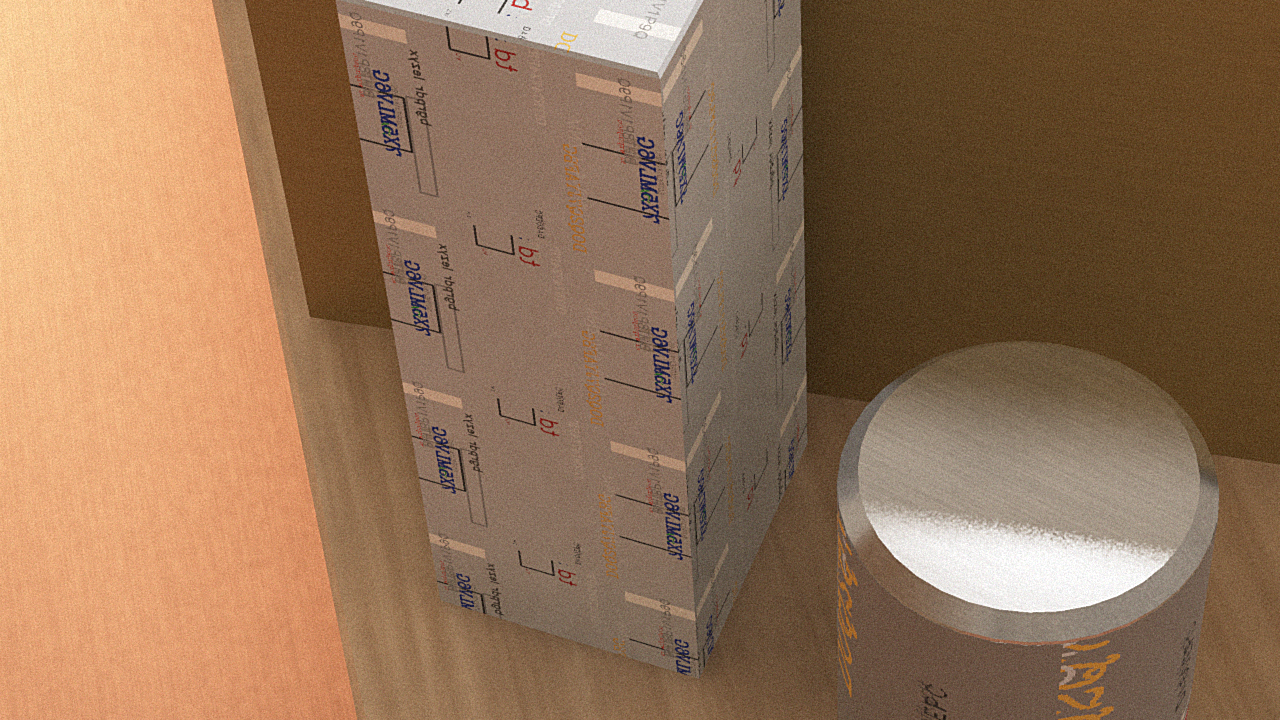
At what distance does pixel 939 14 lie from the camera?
64.3 centimetres

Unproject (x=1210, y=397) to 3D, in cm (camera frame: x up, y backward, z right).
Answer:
(-0.9, -71.6, 13.4)

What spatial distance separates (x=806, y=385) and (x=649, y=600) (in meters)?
0.091

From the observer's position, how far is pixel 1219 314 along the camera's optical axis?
69.3 cm

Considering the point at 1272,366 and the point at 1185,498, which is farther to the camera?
the point at 1272,366

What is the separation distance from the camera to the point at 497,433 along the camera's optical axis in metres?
0.654

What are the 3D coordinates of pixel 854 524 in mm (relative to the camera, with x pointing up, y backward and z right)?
(-32, -589, 41)

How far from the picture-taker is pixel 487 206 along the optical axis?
1.956 ft

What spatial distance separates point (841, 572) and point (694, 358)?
0.053 m

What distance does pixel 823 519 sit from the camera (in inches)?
28.54

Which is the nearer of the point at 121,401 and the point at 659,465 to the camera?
the point at 659,465

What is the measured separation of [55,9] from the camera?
68.25 inches

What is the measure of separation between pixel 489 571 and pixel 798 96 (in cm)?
13.4

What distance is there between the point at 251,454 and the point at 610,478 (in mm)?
888

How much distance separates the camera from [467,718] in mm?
694

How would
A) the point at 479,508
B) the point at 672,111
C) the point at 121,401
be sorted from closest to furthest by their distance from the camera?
the point at 672,111 → the point at 479,508 → the point at 121,401

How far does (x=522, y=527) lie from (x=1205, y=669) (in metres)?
0.158

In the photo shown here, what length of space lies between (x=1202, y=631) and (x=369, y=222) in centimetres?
22.0

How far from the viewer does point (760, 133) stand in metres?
0.624

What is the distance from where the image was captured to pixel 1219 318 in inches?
27.33

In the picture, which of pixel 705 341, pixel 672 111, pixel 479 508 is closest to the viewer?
pixel 672 111

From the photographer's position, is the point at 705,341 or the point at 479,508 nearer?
the point at 705,341

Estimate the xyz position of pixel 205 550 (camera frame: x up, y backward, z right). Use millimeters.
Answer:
(-92, -1481, -211)
